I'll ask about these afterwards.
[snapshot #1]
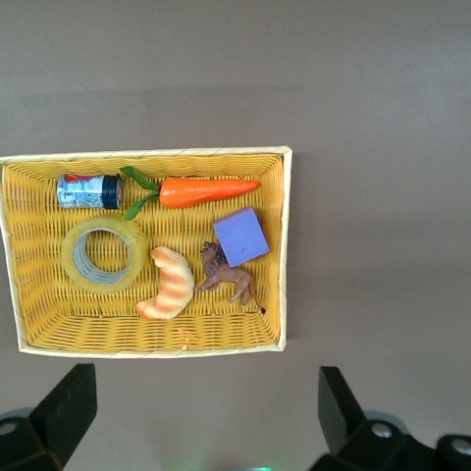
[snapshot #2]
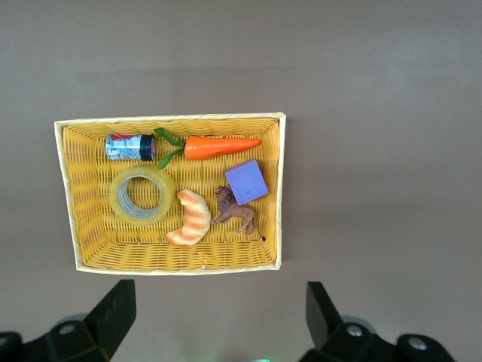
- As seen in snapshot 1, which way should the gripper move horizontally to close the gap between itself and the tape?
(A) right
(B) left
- B
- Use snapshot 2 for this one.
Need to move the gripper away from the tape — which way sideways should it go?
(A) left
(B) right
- B
